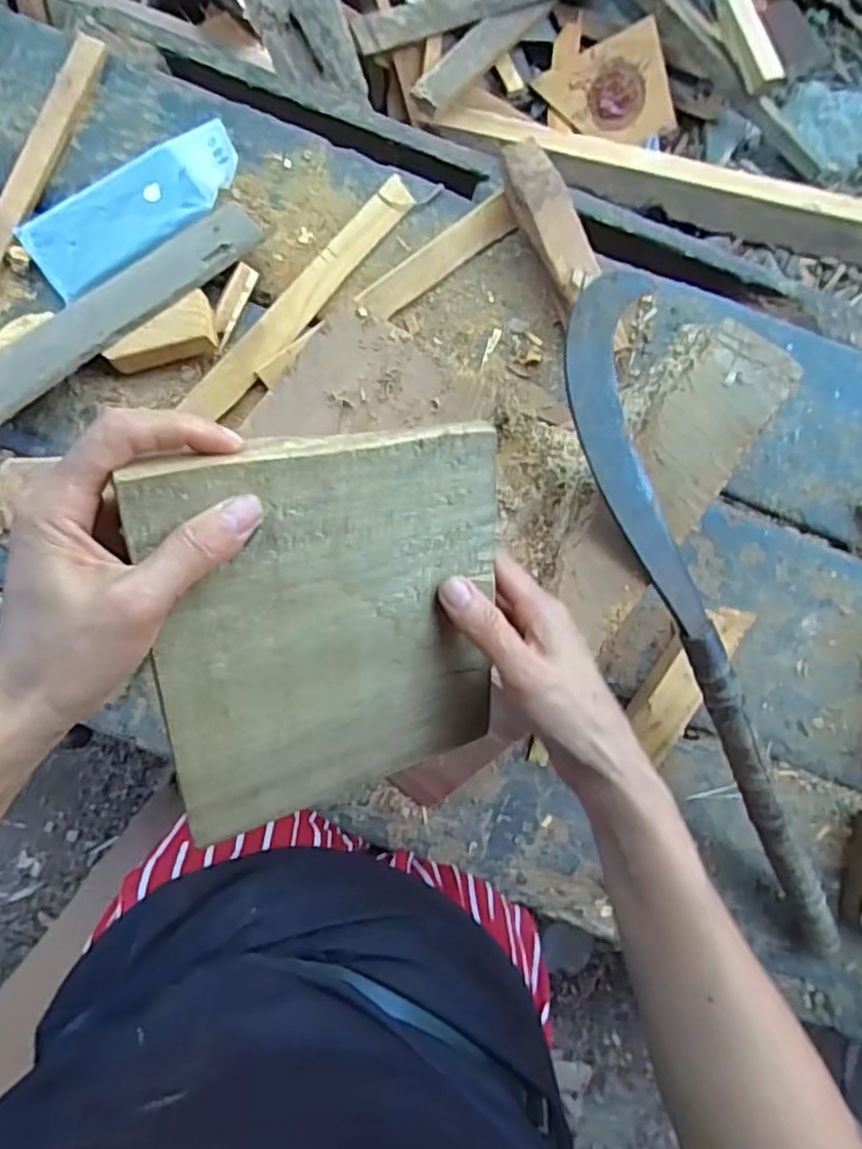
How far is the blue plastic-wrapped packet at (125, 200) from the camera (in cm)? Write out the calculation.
Edge pixels: (37, 270), (233, 145)
Actual size ≈ 22.7 cm
Size in pixels = √((233 − 37)² + (270 − 145)²) = 232 px
Focal length ≈ 680 px
Distance = focal length × actual size ÷ size in pixels = 680 × 22.7 ÷ 232 = 66.5 cm
